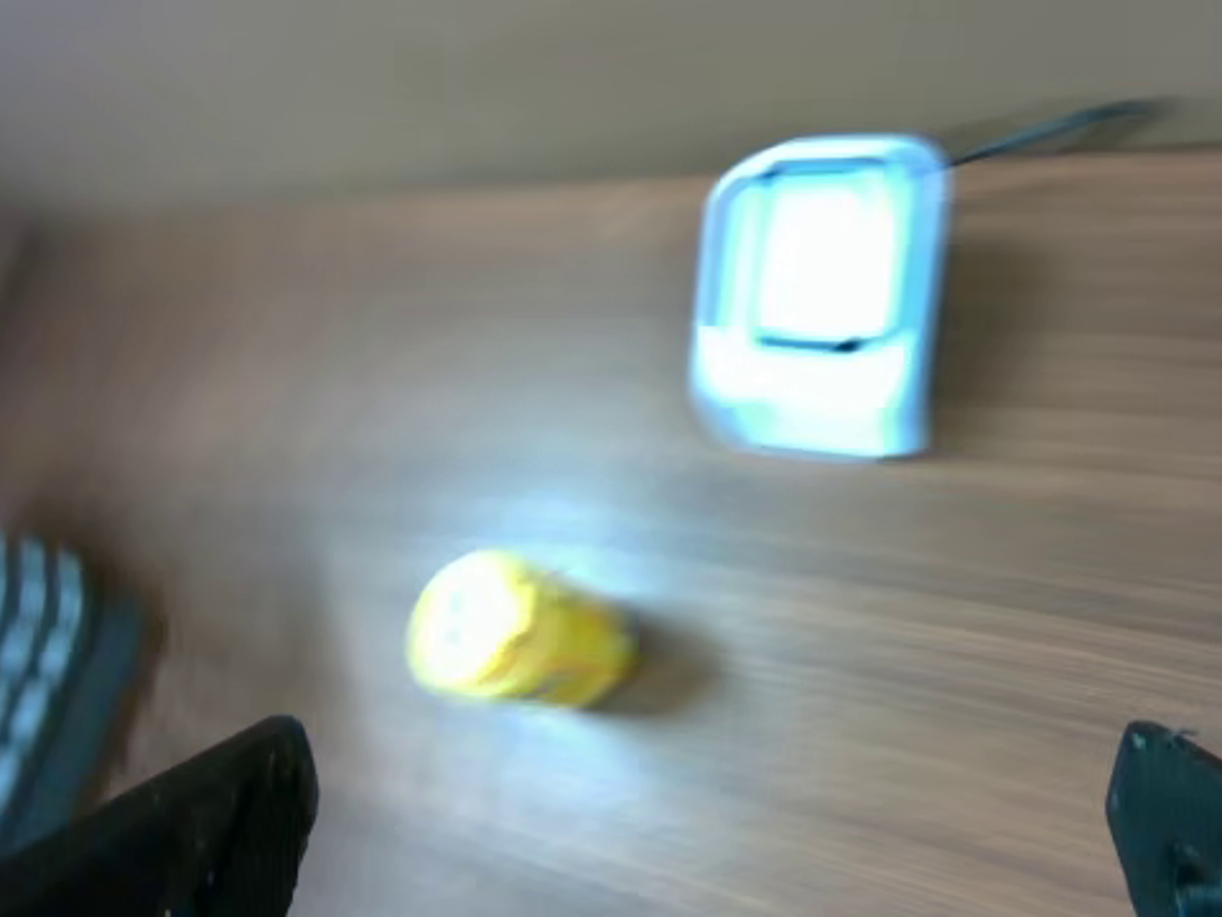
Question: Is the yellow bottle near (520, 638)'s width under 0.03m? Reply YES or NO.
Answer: NO.

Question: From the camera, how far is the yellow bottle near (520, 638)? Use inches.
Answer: 13

